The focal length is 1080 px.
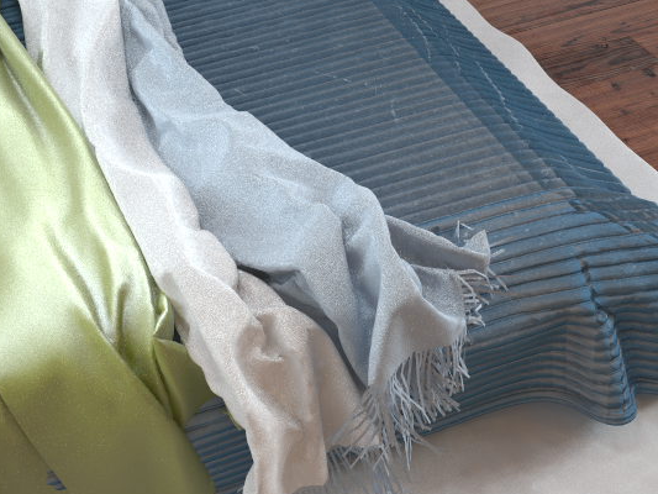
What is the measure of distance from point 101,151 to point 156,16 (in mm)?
489

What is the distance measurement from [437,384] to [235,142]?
18.1 inches

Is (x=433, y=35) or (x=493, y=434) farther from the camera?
(x=433, y=35)

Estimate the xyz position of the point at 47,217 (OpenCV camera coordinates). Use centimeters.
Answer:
(-40, -4, 152)

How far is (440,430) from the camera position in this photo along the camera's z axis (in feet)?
5.32

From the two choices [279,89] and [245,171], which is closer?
[245,171]

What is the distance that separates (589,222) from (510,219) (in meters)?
0.12

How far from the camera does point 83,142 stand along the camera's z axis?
5.48 feet

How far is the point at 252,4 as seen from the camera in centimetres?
215

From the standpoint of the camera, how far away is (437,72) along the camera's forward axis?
191 cm

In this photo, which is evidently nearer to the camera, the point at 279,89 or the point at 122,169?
the point at 122,169

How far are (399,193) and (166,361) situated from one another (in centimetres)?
48

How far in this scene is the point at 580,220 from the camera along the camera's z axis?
1614 mm

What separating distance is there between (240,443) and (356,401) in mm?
180

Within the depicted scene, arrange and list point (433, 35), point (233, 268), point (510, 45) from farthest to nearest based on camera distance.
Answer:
point (510, 45) → point (433, 35) → point (233, 268)

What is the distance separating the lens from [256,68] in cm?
196

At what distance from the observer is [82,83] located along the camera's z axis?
71.0 inches

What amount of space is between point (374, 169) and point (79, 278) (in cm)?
51

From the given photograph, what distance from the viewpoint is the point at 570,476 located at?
159 cm

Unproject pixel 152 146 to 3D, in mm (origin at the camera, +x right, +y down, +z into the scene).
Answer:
(-291, -166, 1755)

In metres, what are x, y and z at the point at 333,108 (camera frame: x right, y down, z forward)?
(0.01, -0.24, 1.84)

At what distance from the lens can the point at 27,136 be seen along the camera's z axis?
171cm

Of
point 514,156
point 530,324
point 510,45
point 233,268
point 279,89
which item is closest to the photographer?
point 233,268
